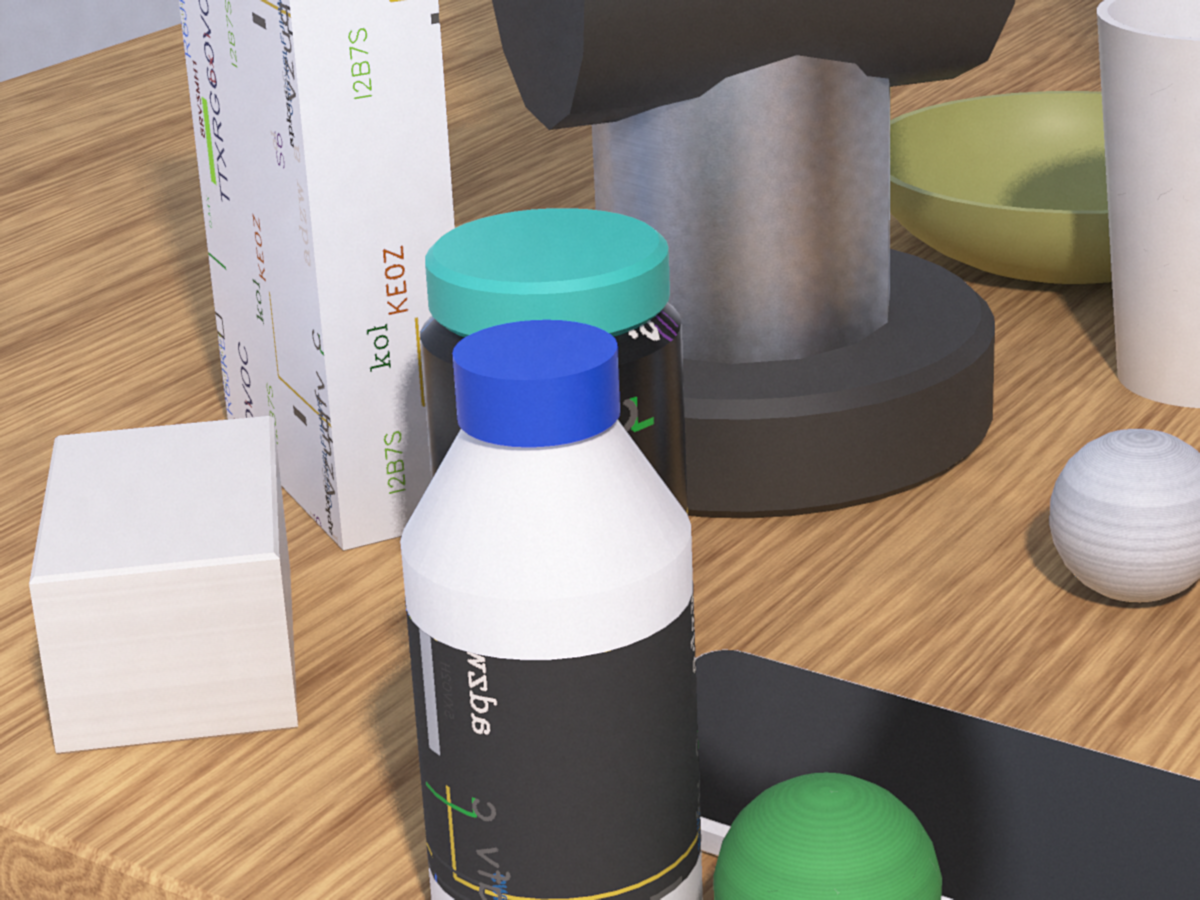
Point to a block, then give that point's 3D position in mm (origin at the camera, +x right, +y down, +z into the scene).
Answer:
[165,586], at (-97, 31, 532)

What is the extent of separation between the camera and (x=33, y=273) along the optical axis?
2.816 ft

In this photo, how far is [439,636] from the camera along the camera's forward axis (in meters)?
0.434

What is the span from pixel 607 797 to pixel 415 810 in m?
0.088

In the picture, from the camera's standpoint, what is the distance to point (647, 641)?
43.3 cm

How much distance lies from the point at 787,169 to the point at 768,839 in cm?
24.9

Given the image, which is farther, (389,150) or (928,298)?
(928,298)

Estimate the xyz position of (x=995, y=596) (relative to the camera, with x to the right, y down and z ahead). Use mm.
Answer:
(99, 37, 597)

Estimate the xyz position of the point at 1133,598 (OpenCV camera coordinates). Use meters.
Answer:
(0.130, 0.036, 0.580)

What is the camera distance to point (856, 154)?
64.2 cm

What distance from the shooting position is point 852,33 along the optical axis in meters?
0.618

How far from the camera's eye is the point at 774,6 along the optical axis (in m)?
0.604

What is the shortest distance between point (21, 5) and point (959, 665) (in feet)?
9.222

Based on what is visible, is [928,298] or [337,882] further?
[928,298]

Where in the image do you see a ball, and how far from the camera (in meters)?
[1130,515], 0.566 meters

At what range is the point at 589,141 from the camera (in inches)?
38.61

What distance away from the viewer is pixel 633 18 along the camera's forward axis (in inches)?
23.40

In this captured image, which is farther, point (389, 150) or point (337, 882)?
point (389, 150)

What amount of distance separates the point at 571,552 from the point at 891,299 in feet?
0.961
